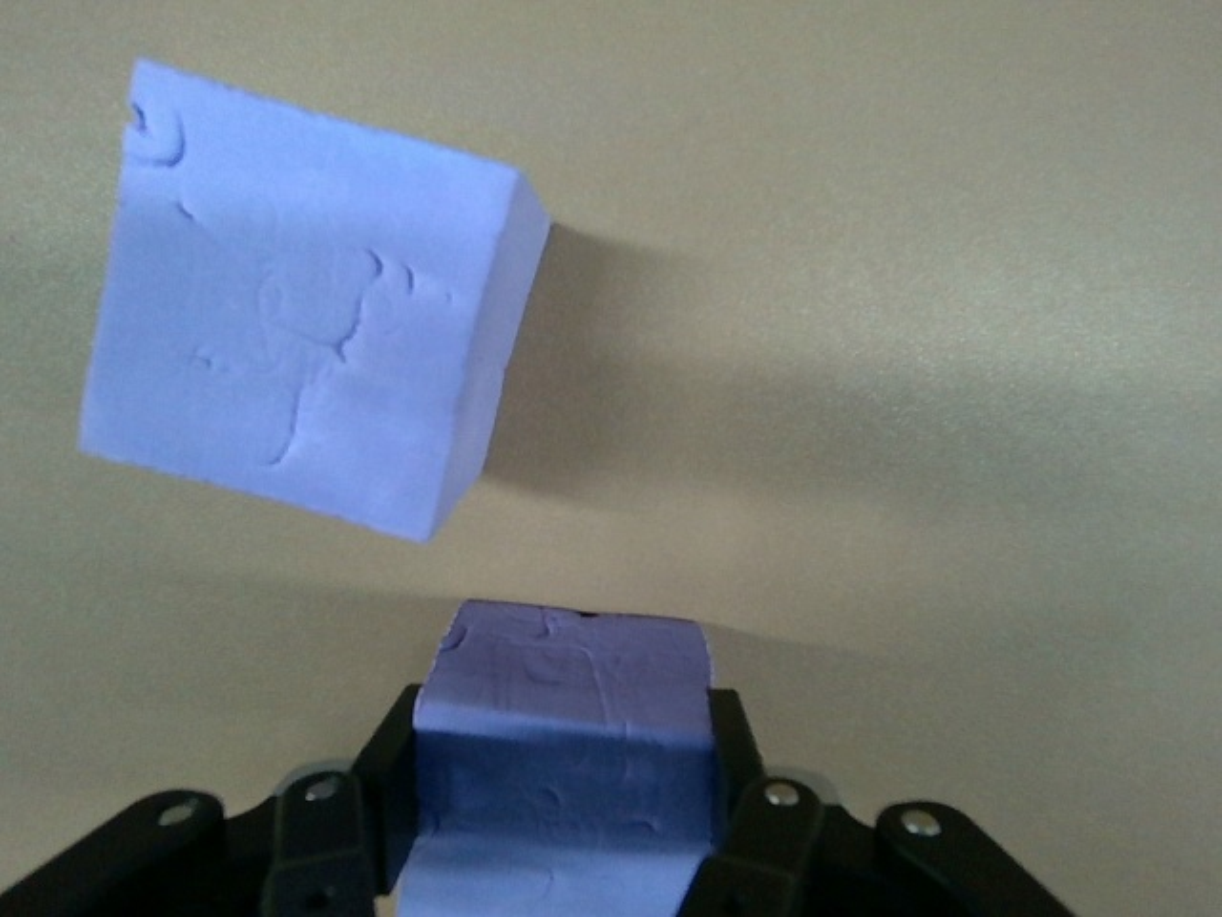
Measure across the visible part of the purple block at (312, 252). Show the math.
Physical size ≈ 5.9 cm
Opposite edges: (246, 491), (349, 123)
Apparent size = sqrt((349 - 246)^2 + (491 - 123)^2) = 382 px
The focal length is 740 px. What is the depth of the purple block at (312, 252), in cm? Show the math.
Depth = focal length * physical size / apparent size = 740 * 5.9 / 382 = 11.4 cm
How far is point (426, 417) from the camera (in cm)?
11.6
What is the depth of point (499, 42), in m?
0.164
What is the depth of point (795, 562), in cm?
18.5
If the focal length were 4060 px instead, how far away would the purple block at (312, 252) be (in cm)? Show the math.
Depth = focal length * physical size / apparent size = 4060 * 5.9 / 382 = 62.7 cm
